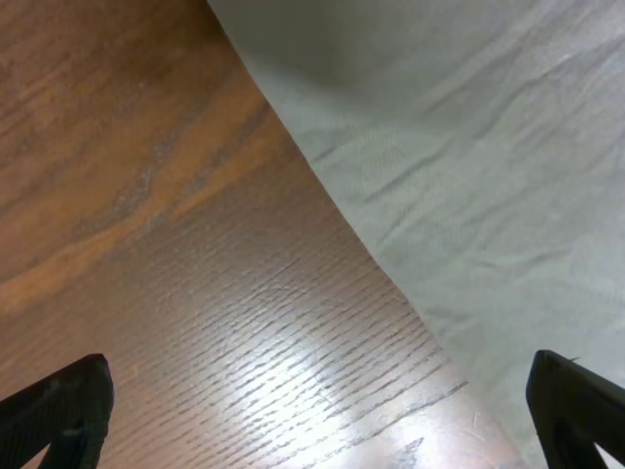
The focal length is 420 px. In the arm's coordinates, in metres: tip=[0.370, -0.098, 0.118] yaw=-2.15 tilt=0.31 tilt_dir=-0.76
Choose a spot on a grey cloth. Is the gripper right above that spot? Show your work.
Grey cloth: at (512, 128)
Where the gripper would land: (303, 270)
Gap right in the image ~ 0.094 m
Gap up in the image ~ 0.071 m
Image right, in the arm's axes = (cos(yaw), sin(yaw)) = (cos(-2.15), sin(-2.15)) = (-0.547, -0.837)
Image up, in the arm's axes = (-sin(yaw), cos(yaw)) = (0.837, -0.547)
Move = gap right * image right + gap up * image up = 0.094 * (-0.547, -0.837) + 0.071 * (0.837, -0.547) = (0.008, -0.118) m
Goal = tip + move = (0.370, -0.098) + (0.008, -0.118) = (0.378, -0.216) m
Length of the move = sqrt(0.008**2 + (-0.118)**2) = 0.118 m
Lined up (within 0.02 m)? 0.118 >= 0.02, so no
